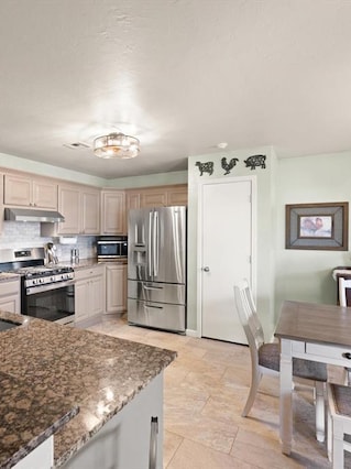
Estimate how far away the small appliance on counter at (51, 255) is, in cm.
427.7
